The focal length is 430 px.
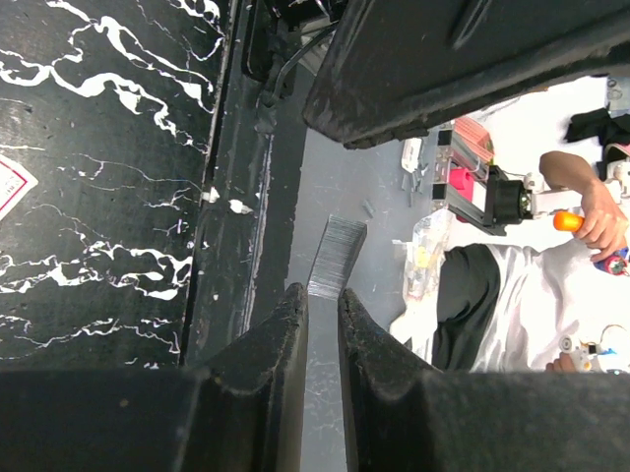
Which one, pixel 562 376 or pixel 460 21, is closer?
pixel 562 376

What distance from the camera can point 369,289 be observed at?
2.071ft

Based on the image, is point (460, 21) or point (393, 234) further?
point (393, 234)

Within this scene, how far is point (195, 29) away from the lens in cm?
37.6

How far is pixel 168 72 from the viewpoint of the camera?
35.6 centimetres

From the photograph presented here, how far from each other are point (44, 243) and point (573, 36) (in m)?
0.315

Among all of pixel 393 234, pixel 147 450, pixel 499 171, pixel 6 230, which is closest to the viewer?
pixel 147 450

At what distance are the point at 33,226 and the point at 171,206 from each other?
4.13 inches

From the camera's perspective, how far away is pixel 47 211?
29.0cm

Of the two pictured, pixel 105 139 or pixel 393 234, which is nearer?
pixel 105 139

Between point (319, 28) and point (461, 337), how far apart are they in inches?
31.51

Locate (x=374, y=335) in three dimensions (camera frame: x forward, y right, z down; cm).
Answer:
(9.5, 1.3, 2.2)

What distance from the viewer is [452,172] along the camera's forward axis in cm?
85.6

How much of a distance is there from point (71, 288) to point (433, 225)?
1.983ft

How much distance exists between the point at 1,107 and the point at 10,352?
0.506 ft

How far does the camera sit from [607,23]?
0.076m

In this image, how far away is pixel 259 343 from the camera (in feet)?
0.298

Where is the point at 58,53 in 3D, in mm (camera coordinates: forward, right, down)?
(291, -173, -123)

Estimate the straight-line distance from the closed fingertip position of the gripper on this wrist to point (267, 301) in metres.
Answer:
0.317

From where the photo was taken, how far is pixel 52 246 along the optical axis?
11.52 inches

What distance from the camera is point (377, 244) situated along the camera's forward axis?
64.4 cm

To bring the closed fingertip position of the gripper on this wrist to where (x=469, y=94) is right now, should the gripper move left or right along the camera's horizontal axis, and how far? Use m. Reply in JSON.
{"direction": "right", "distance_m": 0.030}

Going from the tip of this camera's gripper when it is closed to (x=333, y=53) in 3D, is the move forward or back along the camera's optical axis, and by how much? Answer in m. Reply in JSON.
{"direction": "back", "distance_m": 0.055}

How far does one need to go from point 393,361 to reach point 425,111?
5.3cm

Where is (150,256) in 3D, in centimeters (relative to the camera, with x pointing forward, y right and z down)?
(35.0, -13.4, 1.7)

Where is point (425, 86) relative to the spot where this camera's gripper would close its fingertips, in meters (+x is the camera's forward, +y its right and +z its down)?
(-0.059, 0.021, -0.051)

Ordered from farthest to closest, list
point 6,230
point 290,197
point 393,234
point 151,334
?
point 393,234 > point 290,197 > point 151,334 > point 6,230
